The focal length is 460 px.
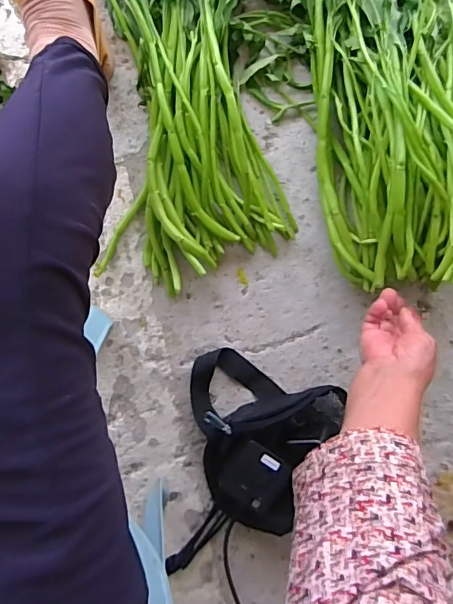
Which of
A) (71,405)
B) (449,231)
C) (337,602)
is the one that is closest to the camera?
(71,405)

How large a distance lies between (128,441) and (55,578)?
0.449 metres

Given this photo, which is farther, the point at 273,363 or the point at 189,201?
the point at 273,363

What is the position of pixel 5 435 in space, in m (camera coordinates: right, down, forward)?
(-0.112, 0.065, 0.244)

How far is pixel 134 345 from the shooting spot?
2.209ft

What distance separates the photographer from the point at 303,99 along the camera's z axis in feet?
2.042

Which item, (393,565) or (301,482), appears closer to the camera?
(393,565)

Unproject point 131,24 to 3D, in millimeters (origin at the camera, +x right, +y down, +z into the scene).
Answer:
(-129, -377, 573)

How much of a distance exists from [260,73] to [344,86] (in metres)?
0.116

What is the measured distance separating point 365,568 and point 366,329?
0.958 feet

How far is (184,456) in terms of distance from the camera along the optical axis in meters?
0.712

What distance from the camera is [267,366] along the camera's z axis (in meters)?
0.696

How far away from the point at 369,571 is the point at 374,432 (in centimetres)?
12.1

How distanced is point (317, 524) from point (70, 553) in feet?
0.604

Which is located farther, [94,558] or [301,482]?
[301,482]

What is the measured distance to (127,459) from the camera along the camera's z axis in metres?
0.698

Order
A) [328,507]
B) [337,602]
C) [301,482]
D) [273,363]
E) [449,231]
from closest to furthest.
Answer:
[337,602], [328,507], [301,482], [449,231], [273,363]

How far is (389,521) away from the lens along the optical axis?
34.8cm

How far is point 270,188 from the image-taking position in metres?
0.639

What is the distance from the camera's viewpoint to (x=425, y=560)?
332 mm

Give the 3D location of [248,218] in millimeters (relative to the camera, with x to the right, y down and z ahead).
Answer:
(29, -119, 630)

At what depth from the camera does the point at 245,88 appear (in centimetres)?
60.9

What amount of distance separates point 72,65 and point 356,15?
14.36 inches
